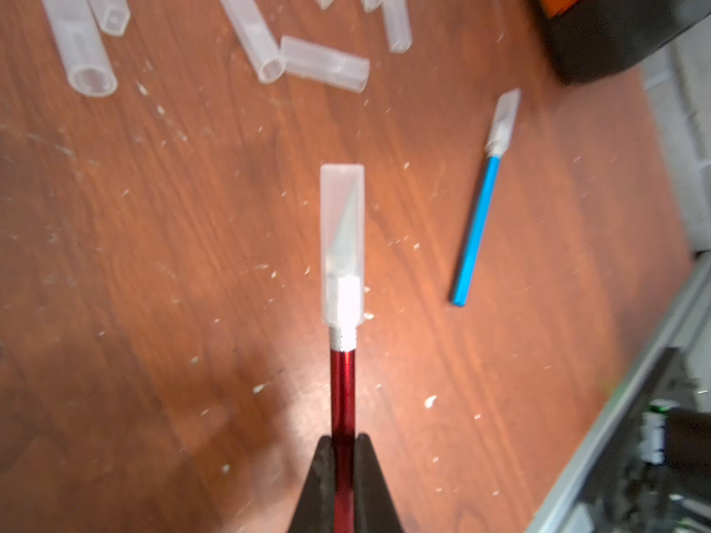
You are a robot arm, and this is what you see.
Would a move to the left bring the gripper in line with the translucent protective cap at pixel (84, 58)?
Yep.

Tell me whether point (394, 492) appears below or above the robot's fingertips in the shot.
Below.

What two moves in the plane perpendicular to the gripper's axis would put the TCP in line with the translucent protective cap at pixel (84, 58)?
Left: 8.8 centimeters / up: 10.4 centimeters.

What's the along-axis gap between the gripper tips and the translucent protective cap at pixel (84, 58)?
Roughly 5.9 centimeters.

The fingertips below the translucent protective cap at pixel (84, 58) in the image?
Yep.

